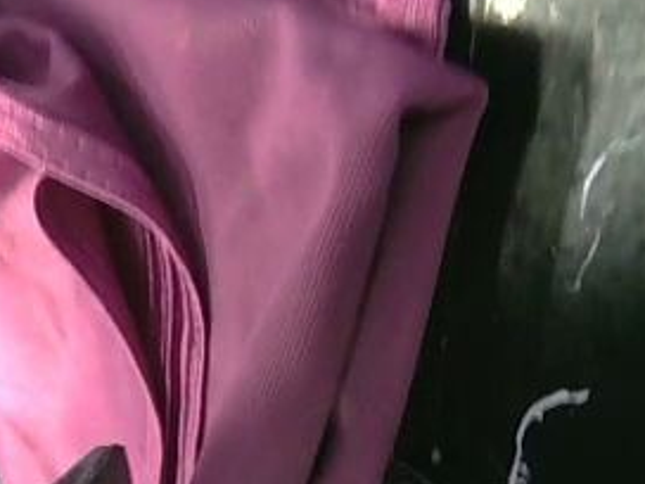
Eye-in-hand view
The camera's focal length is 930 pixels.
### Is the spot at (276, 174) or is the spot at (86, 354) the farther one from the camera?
Out of the spot at (276, 174) and the spot at (86, 354), the one further from the camera is the spot at (86, 354).

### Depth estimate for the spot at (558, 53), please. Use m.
The estimated depth of the spot at (558, 53) from the camera is 0.103 metres.

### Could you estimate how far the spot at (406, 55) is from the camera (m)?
The depth of the spot at (406, 55) is 0.109 metres.

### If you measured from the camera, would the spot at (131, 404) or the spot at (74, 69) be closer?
Measured from the camera, the closer of the spot at (131, 404) and the spot at (74, 69) is the spot at (74, 69).

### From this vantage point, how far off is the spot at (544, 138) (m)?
The spot at (544, 138) sits 0.108 metres from the camera.

